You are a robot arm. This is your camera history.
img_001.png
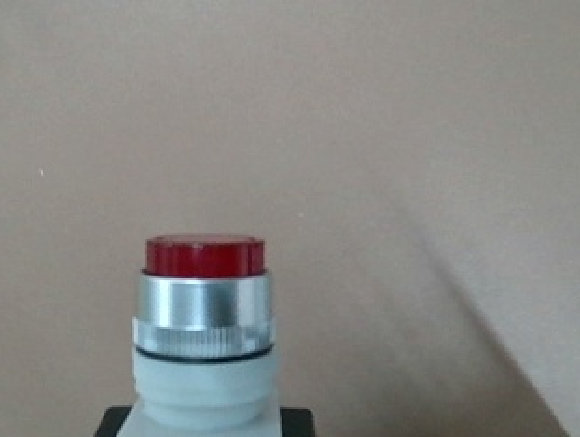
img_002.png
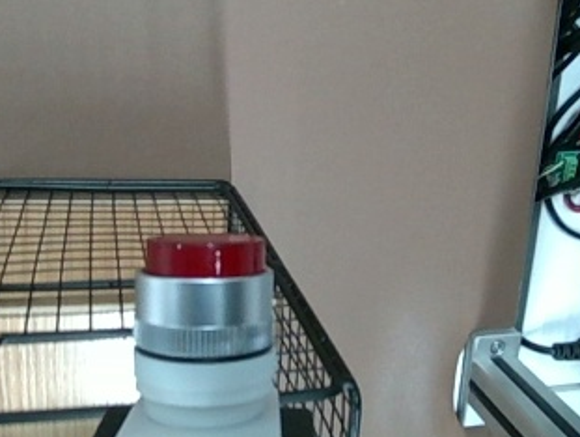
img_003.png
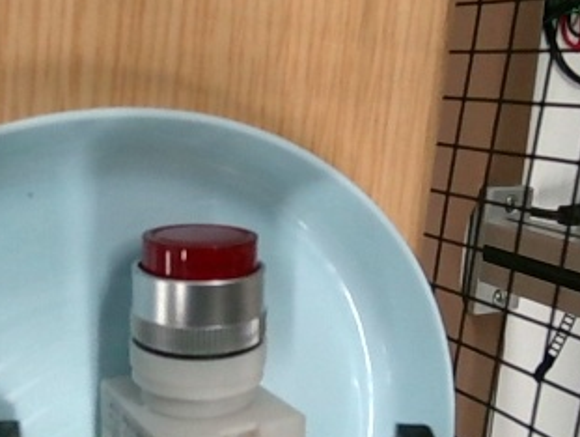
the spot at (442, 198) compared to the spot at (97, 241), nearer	spot at (97, 241)
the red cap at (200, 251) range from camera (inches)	5.4
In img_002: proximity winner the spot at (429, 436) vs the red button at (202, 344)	red button at (202, 344)
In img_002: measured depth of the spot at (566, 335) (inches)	23.6
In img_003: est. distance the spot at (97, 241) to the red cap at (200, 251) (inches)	0.9
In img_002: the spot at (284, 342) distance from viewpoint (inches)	12.0
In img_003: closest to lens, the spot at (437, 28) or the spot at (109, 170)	spot at (109, 170)
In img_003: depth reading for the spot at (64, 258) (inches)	5.7
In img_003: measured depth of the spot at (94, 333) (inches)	6.0
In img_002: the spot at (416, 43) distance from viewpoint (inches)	18.9
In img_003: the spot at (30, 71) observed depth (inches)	5.5
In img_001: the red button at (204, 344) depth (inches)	5.2
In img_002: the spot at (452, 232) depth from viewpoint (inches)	21.0
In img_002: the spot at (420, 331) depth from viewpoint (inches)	21.8
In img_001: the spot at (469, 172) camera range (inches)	16.3
